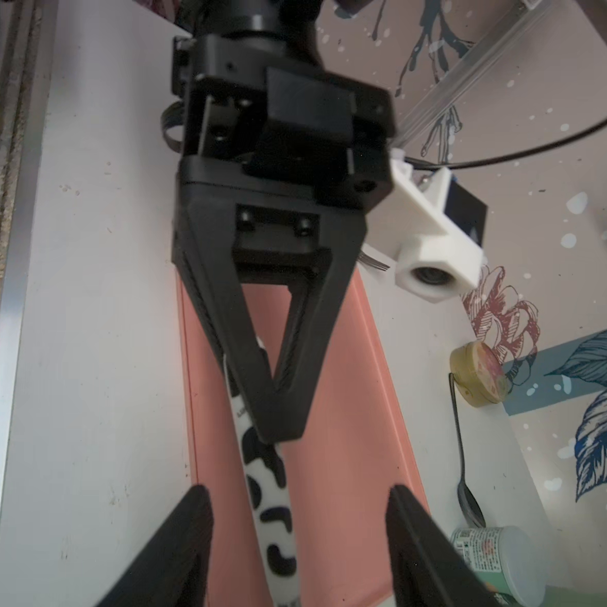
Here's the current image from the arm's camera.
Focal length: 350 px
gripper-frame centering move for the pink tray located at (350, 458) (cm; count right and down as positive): 5.3, 21.5
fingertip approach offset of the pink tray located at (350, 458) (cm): 20.4
